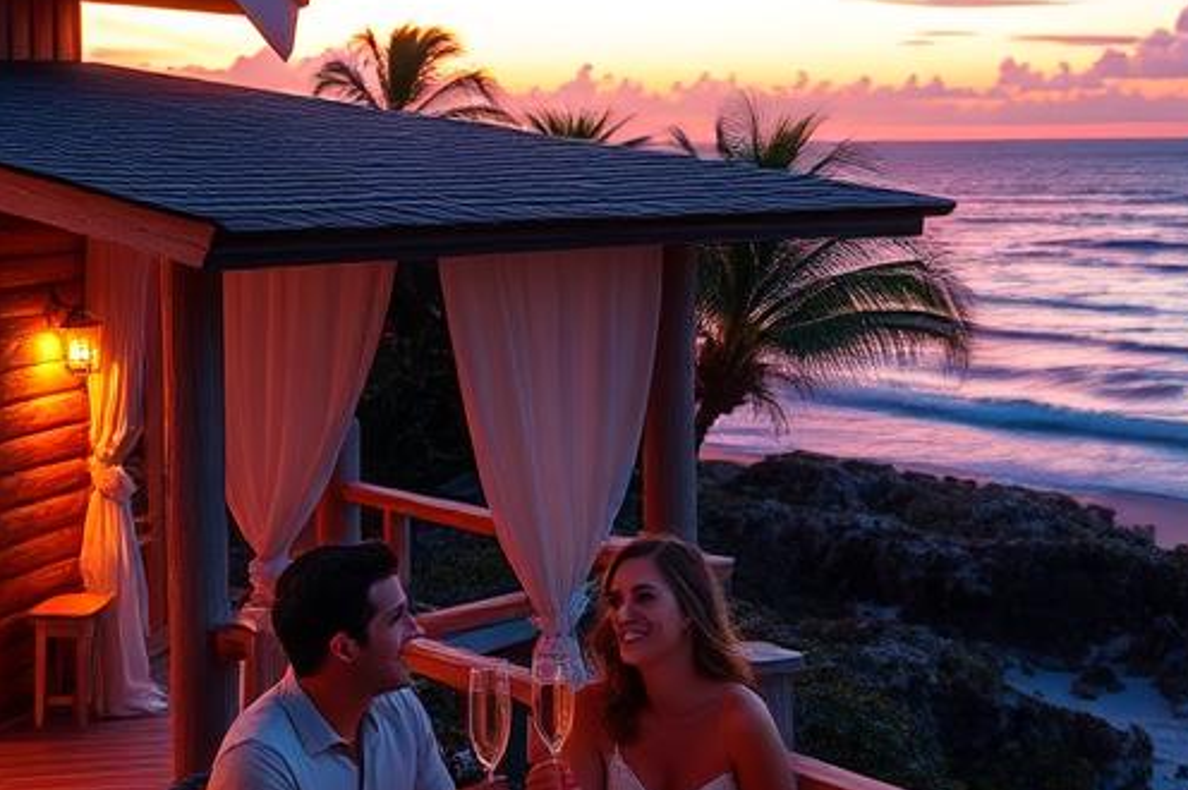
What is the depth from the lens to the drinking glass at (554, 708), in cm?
444.5
